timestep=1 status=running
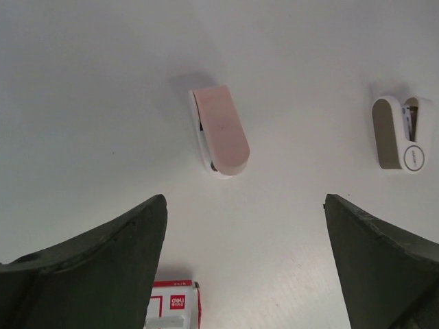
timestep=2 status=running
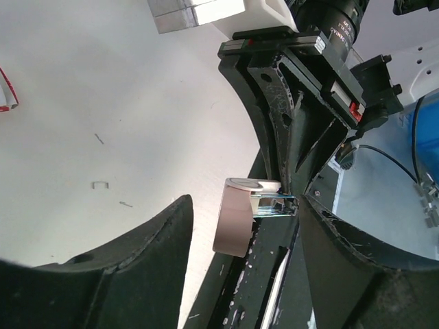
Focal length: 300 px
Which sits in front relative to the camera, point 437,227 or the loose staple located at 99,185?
the loose staple located at 99,185
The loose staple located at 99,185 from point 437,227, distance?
743 mm
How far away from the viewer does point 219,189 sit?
361 mm
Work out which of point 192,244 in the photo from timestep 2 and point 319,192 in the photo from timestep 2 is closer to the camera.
point 192,244 in the photo from timestep 2
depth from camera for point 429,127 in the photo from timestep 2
657 mm
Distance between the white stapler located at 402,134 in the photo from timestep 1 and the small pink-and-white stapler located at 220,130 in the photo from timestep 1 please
146 mm
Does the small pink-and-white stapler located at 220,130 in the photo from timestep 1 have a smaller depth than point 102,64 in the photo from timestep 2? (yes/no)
yes
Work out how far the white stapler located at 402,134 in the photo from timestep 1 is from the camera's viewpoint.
217 mm
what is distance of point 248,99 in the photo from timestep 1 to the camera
227 mm
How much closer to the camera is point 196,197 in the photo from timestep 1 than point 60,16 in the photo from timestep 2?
101 mm
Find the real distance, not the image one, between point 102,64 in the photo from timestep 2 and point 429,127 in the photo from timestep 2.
707 mm
